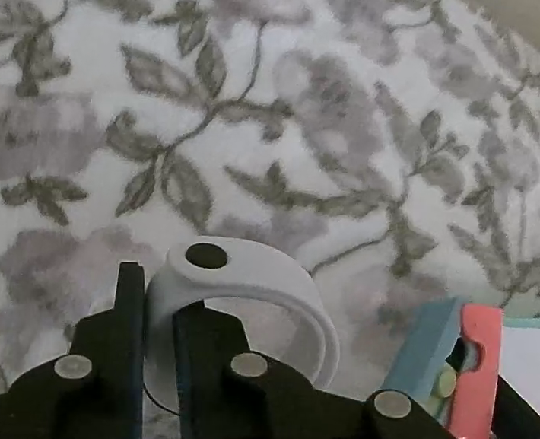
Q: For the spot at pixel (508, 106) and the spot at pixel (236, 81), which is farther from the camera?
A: I'd go with the spot at pixel (508, 106).
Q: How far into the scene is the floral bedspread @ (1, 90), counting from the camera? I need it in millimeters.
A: I'd say 183 millimetres.
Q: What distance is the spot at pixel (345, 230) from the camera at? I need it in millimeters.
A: Approximately 227 millimetres.
